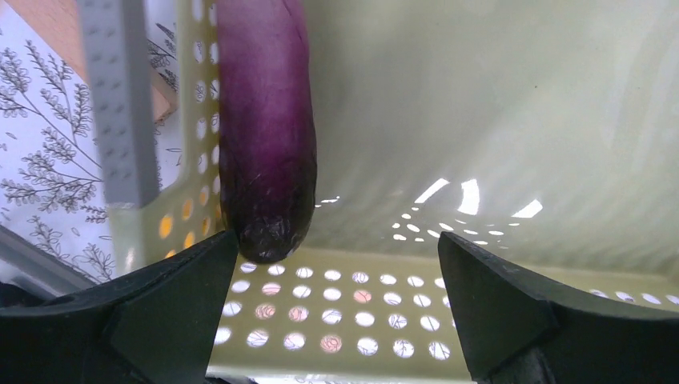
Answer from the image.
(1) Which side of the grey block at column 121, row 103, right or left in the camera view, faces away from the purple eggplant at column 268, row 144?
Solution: Left
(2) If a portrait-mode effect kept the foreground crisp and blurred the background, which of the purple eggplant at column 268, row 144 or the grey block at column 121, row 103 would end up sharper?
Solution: The grey block
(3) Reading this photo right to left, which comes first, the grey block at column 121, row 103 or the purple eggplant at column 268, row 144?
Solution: The purple eggplant
